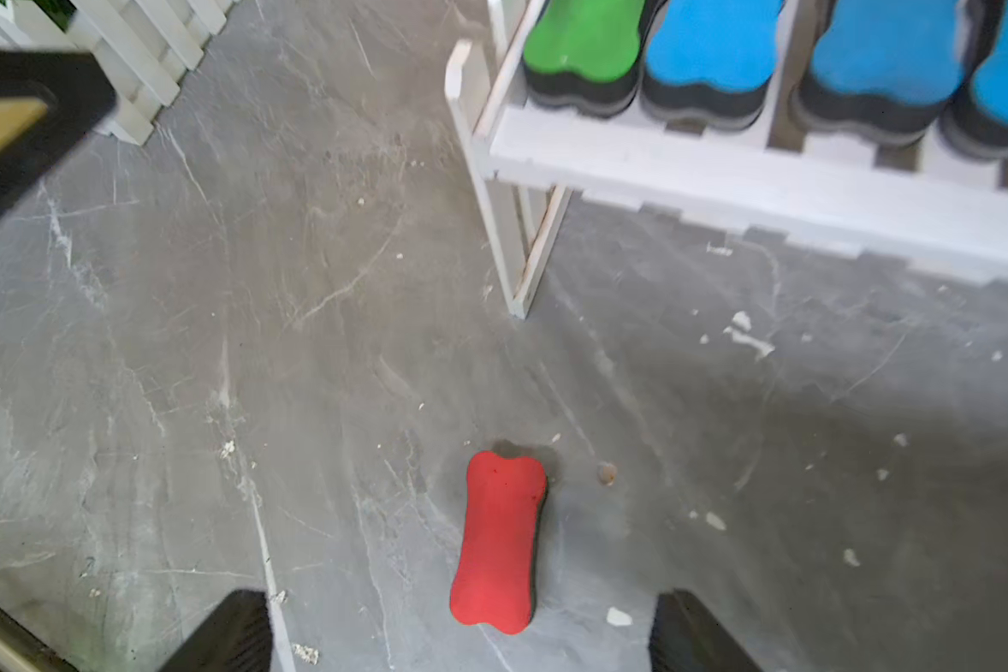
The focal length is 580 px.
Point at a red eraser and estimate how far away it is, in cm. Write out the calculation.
Pixel: (492, 597)
Edges: (463, 538), (534, 547)
Apparent size = sqrt((534 - 463)**2 + (547 - 538)**2) = 72 px
Physical size ~ 3.2 cm
Distance = focal length * physical size / apparent size = 580 * 3.2 / 72 = 25.8 cm
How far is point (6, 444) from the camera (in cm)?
36.9
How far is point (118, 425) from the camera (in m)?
0.356
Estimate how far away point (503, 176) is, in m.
0.207
